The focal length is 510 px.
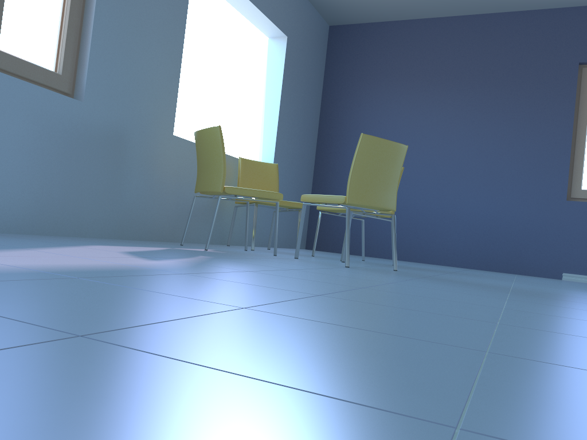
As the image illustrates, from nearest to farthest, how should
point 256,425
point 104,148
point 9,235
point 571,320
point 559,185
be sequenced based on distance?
point 256,425, point 571,320, point 9,235, point 104,148, point 559,185

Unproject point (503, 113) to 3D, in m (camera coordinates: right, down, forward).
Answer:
(2.00, -1.02, 4.85)

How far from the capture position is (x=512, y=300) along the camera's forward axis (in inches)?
64.8

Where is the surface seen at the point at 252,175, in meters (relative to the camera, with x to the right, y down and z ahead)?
(-0.32, -0.35, 3.96)

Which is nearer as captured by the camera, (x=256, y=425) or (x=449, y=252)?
(x=256, y=425)

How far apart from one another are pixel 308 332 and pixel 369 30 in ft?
17.4

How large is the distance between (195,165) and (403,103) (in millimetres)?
2579

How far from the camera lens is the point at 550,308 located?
1.50m

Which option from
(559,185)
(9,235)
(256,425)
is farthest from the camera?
(559,185)

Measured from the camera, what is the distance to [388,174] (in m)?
2.78

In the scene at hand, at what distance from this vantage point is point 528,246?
4.67m

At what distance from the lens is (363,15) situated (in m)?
5.30

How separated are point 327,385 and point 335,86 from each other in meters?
5.38

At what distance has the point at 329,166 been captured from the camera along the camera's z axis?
18.1 ft

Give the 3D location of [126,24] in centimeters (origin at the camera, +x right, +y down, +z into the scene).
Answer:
(-96, -112, 291)

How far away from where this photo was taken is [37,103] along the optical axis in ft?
7.97

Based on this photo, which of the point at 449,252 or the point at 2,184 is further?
the point at 449,252

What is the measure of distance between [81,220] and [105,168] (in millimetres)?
327

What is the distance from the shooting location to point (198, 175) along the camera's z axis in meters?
3.09

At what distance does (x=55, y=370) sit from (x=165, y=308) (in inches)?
14.2

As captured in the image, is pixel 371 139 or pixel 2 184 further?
pixel 371 139

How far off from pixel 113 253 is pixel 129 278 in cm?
77

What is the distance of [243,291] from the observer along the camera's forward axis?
109 centimetres
